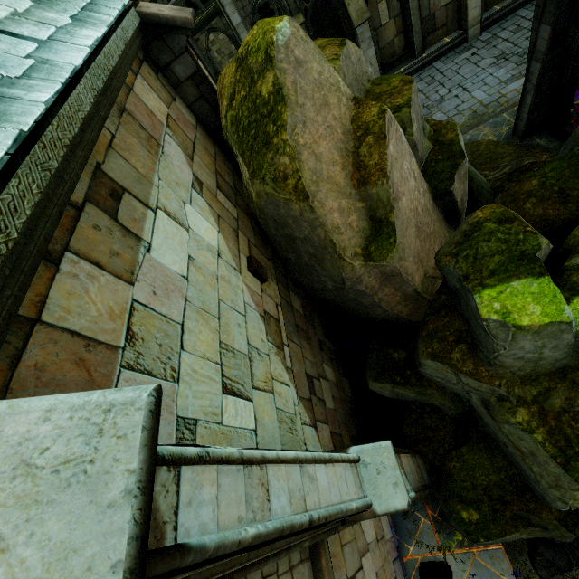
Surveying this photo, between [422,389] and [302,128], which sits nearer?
[302,128]

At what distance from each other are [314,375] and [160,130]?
17.0 feet

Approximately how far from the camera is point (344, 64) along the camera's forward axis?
18.0 ft

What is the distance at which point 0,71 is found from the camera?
231cm

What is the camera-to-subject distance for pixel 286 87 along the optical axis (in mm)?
4125

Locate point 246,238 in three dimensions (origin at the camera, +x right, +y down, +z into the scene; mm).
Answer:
(-867, -1031, 5840)

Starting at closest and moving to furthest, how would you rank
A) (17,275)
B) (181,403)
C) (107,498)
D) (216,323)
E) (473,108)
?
(107,498) < (17,275) < (181,403) < (216,323) < (473,108)

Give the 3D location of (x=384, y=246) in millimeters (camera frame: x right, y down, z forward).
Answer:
(1540, -693, 4672)

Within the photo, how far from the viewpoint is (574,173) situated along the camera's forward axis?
6.17 meters

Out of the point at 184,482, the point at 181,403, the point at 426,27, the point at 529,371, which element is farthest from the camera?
the point at 426,27

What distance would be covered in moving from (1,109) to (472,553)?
9601 mm

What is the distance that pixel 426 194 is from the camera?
581 cm

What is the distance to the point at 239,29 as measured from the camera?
1600 cm

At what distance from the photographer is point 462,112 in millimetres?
15438

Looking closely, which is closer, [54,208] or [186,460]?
[186,460]

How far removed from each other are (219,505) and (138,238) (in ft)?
8.42

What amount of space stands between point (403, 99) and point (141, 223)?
5332mm

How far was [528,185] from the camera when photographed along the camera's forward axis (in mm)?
6516

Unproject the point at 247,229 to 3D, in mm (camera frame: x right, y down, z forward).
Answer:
(-886, -1267, 6098)

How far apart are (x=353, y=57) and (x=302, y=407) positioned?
680 centimetres

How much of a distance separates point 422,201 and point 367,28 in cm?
1720

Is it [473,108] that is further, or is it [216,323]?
[473,108]

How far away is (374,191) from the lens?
4.62 metres
